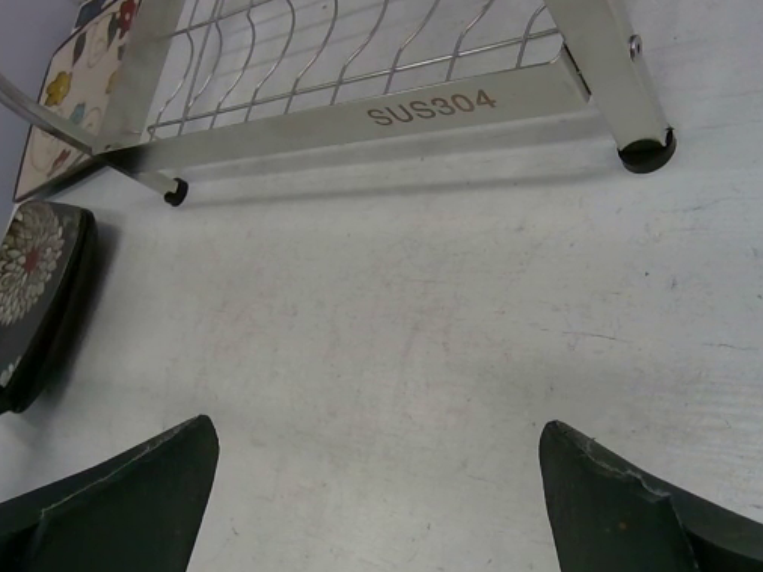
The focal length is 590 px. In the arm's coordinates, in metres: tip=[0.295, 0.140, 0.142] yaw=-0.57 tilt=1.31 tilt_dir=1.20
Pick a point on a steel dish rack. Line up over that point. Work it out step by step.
Steel dish rack: pixel (228, 79)
Going straight down, the gripper lands at: (561, 495)
Gap right in the image ≈ -0.247 m
Gap up in the image ≈ 0.357 m
Image right, in the arm's axes = (cos(yaw), sin(yaw)) = (cos(-0.57), sin(-0.57)) = (0.842, -0.540)
Image up, in the arm's axes = (-sin(yaw), cos(yaw)) = (0.540, 0.842)
Move = gap right × image right + gap up × image up = -0.247 × (0.842, -0.540) + 0.357 × (0.540, 0.842) = (-0.015, 0.434) m
Target = tip + move = (0.295, 0.140) + (-0.015, 0.434) = (0.280, 0.574) m
Length of the move = √((-0.015)² + 0.434²) = 0.434 m
Lined up before moving (within 0.02 m)? 0.434 ≥ 0.02, so no
